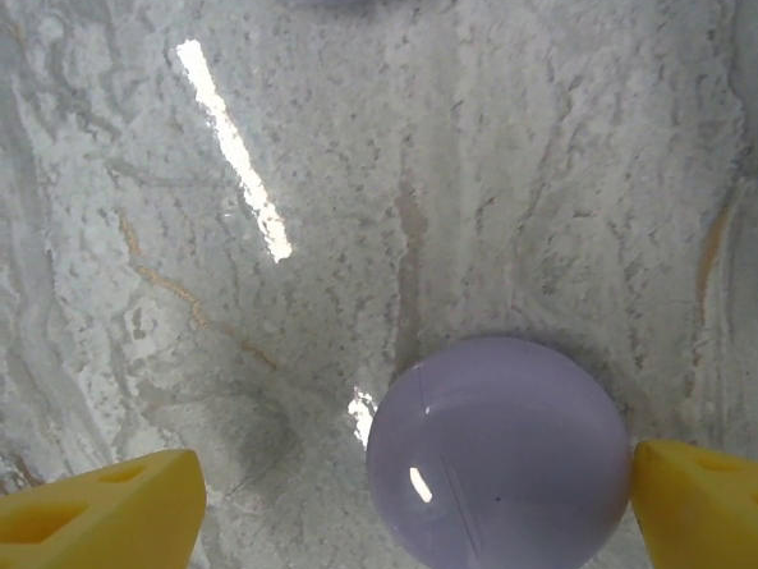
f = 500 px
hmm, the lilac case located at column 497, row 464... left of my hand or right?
right

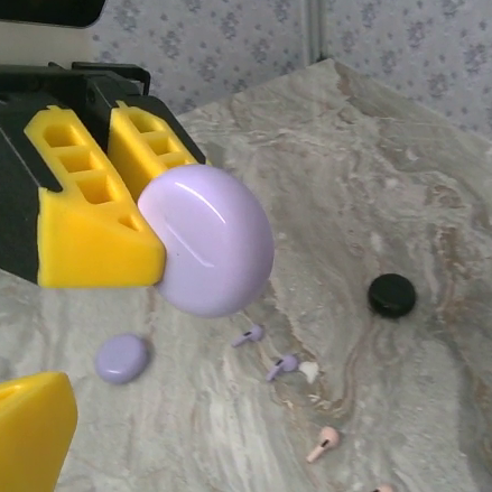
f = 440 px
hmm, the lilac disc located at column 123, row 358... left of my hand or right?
left

